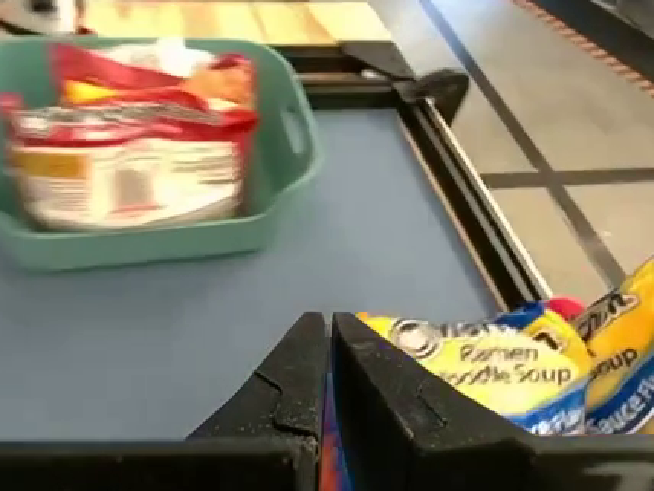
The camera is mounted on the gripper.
Compute the depth of the spot at 514,75 in camera coordinates. (in millimetres) Return JSON.
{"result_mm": 2196}

What's the as-the-crow-flies distance from the spot at 396,110 to the yellow-and-blue packet seen at 569,366? (in millimetres) Return JSON.
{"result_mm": 306}

Which of the yellow-and-blue packet seen at 569,366 and the spot at 569,147 is at the greater distance from the camera? Return JSON.
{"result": "spot at 569,147"}

Camera distance of the spot at 396,110? (in millimetres) Return JSON.
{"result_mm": 464}

What is the depth value of the spot at 144,185? (in millimetres) Return JSON.
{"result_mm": 262}

